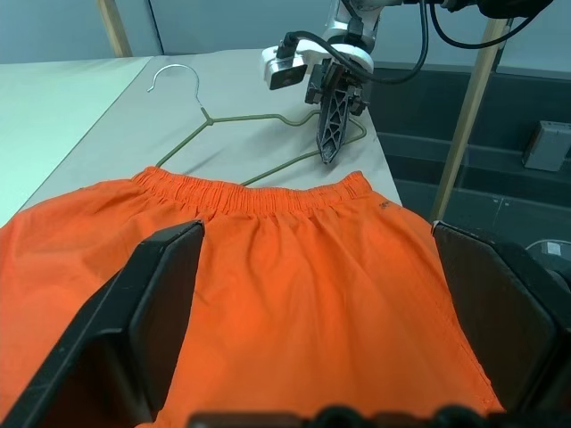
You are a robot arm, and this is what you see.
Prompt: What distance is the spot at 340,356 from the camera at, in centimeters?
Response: About 20.3 centimeters from the camera.

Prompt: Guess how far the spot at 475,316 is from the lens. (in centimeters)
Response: It's 8.3 centimeters away.

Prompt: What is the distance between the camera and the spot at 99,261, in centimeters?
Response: 24.9 centimeters.

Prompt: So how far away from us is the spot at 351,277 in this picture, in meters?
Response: Maybe 0.238 meters.

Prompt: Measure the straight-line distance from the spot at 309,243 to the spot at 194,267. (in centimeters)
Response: My estimate is 18.2 centimeters.

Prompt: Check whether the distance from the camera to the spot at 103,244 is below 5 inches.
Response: Nope.

